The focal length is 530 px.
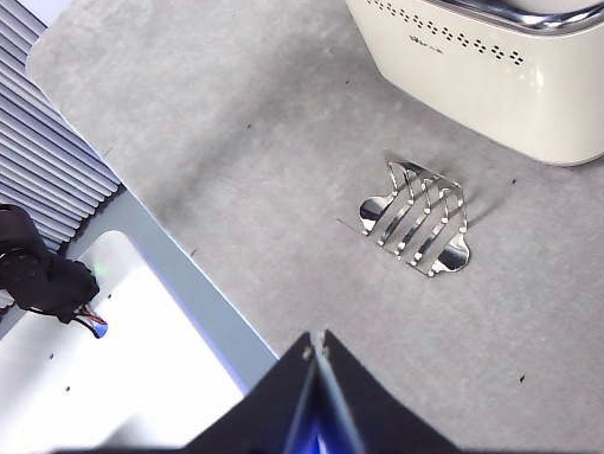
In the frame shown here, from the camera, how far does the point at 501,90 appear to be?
0.375 meters

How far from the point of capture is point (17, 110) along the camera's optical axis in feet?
4.786

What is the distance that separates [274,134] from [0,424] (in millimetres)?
436

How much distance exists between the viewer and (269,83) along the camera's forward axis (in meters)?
0.621

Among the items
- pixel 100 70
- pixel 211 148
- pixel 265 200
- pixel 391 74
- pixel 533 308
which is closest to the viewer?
pixel 533 308

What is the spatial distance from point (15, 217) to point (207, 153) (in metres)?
0.209

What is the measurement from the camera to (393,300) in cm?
45.4

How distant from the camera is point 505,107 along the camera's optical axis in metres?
0.391

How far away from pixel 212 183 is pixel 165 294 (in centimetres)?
13.2

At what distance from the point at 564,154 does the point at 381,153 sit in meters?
0.168

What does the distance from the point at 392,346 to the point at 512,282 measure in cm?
10.9

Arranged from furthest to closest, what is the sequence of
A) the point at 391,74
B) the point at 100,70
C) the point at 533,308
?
1. the point at 100,70
2. the point at 391,74
3. the point at 533,308

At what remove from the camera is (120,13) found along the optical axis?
0.804 metres

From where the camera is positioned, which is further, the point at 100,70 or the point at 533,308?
the point at 100,70

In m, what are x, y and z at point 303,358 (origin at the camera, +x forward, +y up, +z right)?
(0.111, -0.027, 0.000)

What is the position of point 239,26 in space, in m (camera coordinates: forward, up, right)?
(0.680, 0.250, -0.077)

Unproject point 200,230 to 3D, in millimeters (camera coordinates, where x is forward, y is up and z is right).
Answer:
(577, -4, -109)

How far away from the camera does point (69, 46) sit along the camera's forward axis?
82.7 cm

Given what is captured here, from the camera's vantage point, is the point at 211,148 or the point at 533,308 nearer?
the point at 533,308

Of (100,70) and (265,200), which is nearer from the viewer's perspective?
(265,200)

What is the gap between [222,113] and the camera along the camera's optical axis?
63.4cm

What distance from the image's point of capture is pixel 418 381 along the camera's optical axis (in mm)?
419

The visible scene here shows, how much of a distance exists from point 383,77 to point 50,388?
1.581 ft
